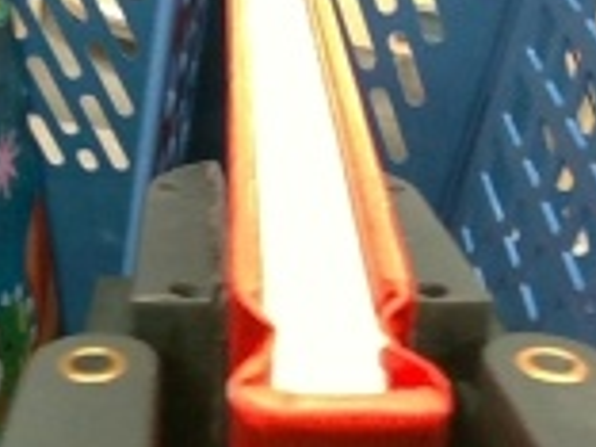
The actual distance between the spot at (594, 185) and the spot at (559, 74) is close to 37 mm.
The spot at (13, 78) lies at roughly 224 mm from the camera.
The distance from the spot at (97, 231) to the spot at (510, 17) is 141 mm.
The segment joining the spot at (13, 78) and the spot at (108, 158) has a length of 40 mm.
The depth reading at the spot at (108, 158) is 251 mm.
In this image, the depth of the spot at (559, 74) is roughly 188 mm.
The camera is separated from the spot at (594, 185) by 161 mm.
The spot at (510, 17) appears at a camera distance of 219 mm.
